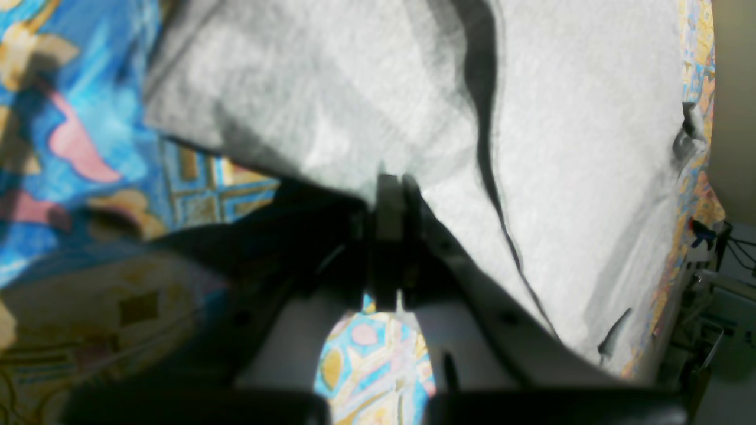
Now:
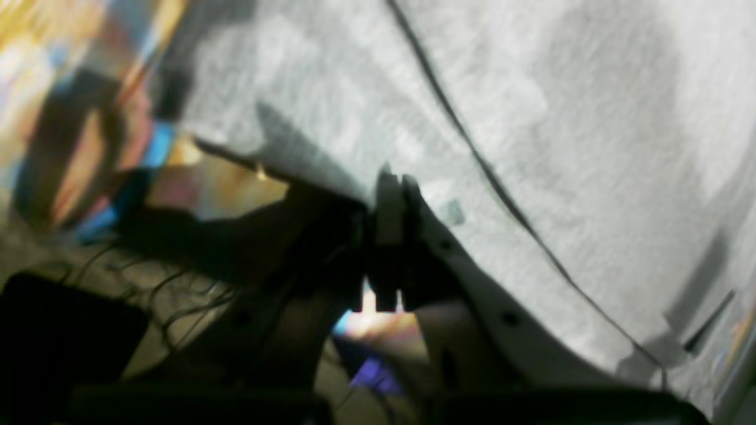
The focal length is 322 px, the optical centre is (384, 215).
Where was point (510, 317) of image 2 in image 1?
on the gripper
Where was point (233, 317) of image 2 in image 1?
on the gripper
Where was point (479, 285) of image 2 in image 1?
on the gripper
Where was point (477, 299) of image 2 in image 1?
on the gripper
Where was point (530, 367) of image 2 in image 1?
on the gripper
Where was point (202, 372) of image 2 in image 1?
on the gripper
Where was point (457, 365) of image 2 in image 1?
on the gripper
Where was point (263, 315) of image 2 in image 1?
on the gripper
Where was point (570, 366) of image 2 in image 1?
on the gripper
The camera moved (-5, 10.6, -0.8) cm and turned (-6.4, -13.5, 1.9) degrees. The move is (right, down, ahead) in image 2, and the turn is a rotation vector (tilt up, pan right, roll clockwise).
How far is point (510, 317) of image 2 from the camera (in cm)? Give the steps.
Match in image 1: it moves with the camera, so can't triangulate
Depth by eye ≈ 6.4 cm
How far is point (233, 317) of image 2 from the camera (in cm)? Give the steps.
Match in image 1: it moves with the camera, so can't triangulate
Depth by eye ≈ 6.2 cm
